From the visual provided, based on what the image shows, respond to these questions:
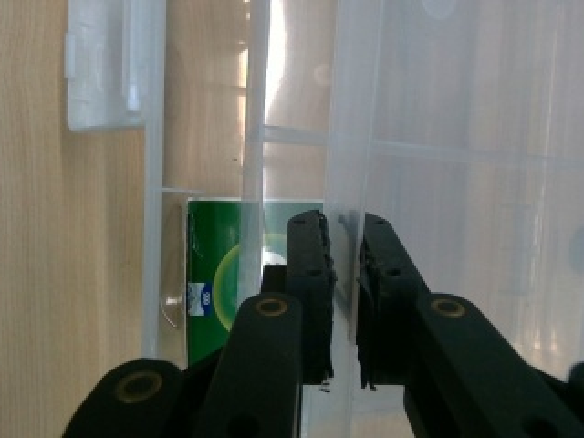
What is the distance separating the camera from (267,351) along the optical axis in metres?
0.064

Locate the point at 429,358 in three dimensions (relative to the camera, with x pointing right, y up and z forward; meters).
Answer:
(0.024, -0.024, 0.068)

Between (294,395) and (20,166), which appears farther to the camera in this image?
(20,166)

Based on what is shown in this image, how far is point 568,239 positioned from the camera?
0.774 ft

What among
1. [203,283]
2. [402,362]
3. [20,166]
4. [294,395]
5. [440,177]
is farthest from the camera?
[20,166]

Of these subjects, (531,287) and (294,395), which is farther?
(531,287)

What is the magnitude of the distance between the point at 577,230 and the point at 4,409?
13.86 inches

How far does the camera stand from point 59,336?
0.234 metres

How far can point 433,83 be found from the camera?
0.637 ft

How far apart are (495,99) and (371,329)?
17.5 centimetres

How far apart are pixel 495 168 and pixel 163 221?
0.639ft

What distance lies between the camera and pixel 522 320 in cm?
23.1

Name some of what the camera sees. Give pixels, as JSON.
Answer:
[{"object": "inner tray wall", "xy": [344, 137]}]

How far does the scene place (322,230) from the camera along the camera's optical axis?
0.112m

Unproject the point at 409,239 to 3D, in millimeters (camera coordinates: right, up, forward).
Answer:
(59, -11, 197)

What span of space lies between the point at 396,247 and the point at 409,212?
109 mm

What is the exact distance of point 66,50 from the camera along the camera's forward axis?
0.591 ft

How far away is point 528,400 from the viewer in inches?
2.11
